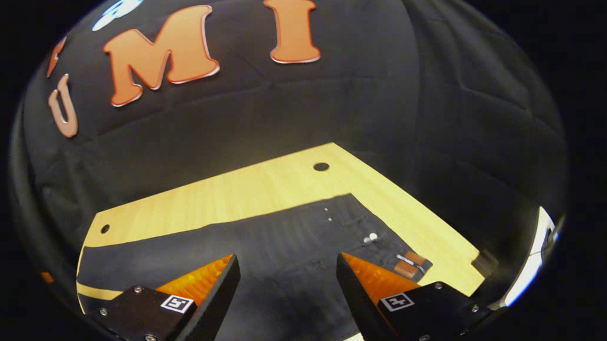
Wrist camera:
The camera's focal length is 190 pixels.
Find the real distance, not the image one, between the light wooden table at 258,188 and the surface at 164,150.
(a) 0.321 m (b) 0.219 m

a

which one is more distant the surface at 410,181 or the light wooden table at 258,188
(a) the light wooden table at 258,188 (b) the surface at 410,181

b

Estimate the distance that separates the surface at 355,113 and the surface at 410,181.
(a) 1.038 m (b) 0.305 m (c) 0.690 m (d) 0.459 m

d

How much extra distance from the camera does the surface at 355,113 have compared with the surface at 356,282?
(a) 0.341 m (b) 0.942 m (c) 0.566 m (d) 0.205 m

c

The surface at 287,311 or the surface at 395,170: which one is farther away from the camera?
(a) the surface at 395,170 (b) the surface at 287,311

a

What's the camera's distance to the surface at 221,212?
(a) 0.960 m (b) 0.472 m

b

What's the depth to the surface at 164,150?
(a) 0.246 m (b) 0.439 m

b

